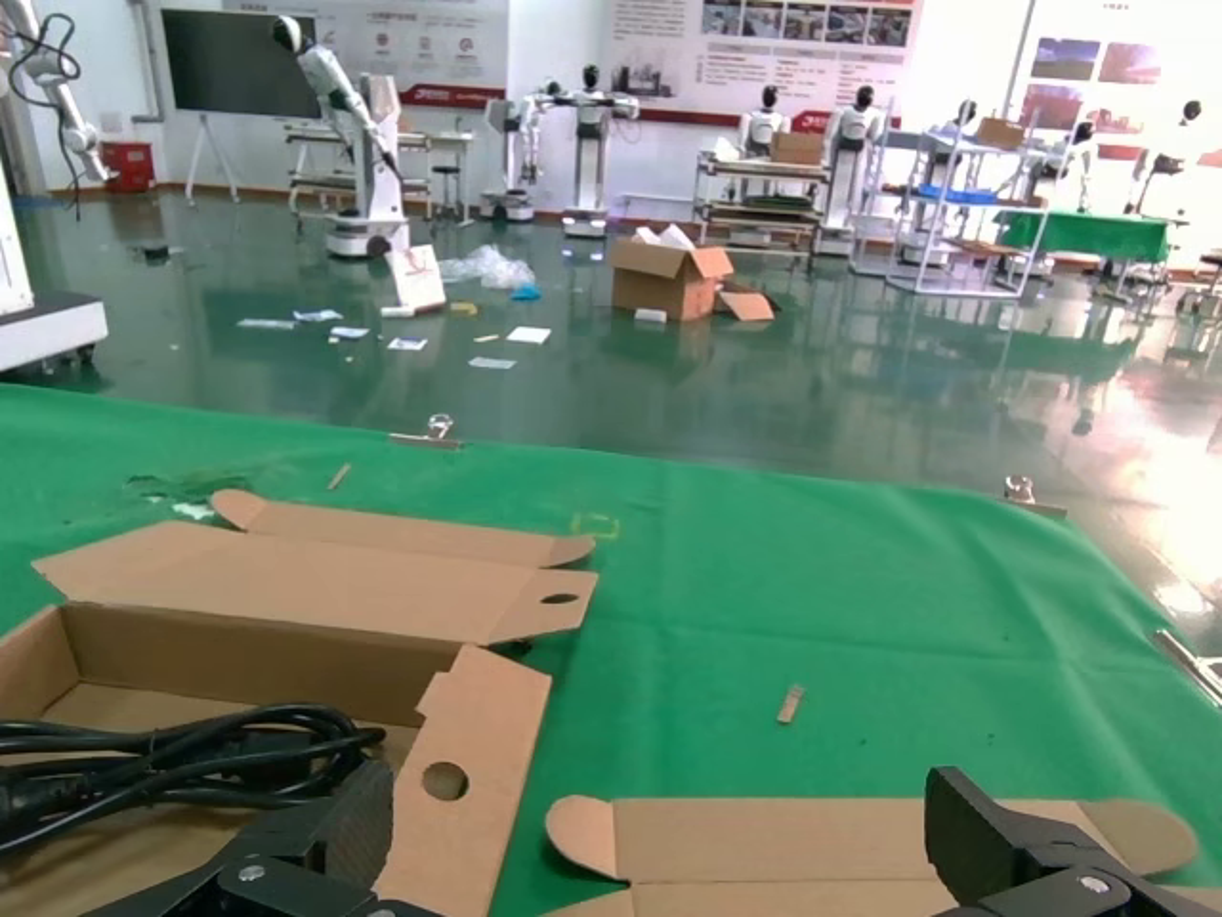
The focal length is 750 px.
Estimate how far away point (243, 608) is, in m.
0.41
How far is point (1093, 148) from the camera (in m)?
4.90
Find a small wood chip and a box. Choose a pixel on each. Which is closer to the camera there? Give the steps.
Small wood chip: at (795, 696), depth ≈ 45.7 cm
Box: at (663, 277), depth ≈ 418.3 cm
Depths: 45.7 < 418.3
Answer: small wood chip
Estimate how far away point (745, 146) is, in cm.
561.9
